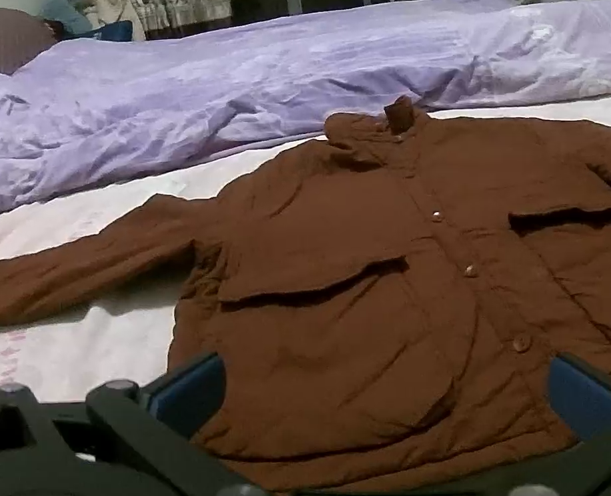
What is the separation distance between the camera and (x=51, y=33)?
6.826ft

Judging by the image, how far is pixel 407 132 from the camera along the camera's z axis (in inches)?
26.78

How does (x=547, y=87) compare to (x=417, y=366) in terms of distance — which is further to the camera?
(x=547, y=87)

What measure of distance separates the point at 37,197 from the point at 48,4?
2076 millimetres

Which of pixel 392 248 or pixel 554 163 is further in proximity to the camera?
pixel 554 163

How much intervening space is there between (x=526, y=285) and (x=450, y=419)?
6.00 inches

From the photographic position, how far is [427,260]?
45.0cm

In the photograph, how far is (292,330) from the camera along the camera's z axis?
404mm

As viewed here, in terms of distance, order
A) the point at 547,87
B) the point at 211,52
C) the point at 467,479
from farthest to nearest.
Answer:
the point at 211,52
the point at 547,87
the point at 467,479

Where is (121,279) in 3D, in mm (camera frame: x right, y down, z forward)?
(-197, 34, 506)

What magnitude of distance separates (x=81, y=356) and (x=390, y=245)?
1.073ft

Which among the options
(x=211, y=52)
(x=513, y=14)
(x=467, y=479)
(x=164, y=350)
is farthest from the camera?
(x=211, y=52)

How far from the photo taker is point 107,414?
8.4 centimetres

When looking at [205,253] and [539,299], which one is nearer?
[539,299]

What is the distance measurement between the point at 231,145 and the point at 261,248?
1.206 ft

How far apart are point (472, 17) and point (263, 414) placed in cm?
100.0

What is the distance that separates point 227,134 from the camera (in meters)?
0.824

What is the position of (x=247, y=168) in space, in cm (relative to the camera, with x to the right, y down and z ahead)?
(-9.1, -12.1, 75.7)

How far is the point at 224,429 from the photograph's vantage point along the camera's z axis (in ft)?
1.074

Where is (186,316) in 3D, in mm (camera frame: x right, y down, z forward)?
(-111, 62, 449)

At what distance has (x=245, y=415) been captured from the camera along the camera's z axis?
1.107 feet

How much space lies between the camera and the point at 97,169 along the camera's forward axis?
0.811 m

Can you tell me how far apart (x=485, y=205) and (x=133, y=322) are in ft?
1.280
